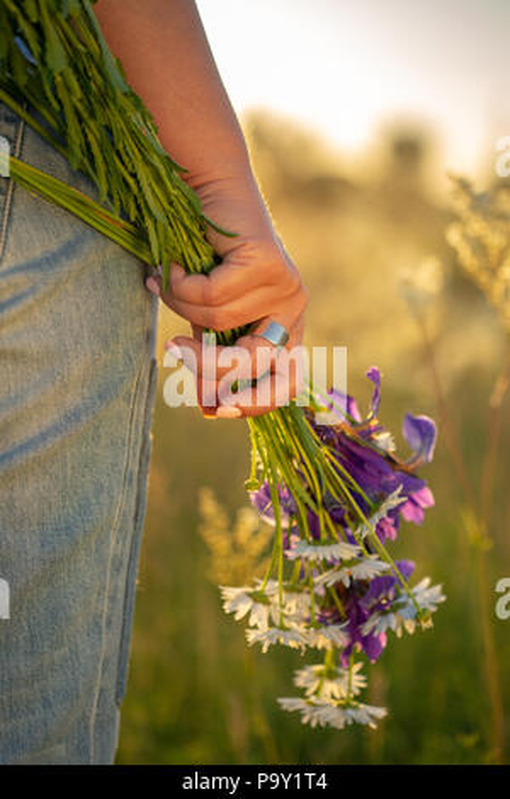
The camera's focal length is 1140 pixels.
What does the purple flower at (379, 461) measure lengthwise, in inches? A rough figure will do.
I'd put the purple flower at (379, 461) at 4 in.
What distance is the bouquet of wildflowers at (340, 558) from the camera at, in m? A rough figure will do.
Somewhere near 0.70 m.
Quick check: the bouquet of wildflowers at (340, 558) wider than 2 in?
Yep.
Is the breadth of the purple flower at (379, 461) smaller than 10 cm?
Yep.
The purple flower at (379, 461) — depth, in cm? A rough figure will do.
Looks like 73 cm.
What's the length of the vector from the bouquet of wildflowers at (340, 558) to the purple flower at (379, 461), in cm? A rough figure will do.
~7 cm
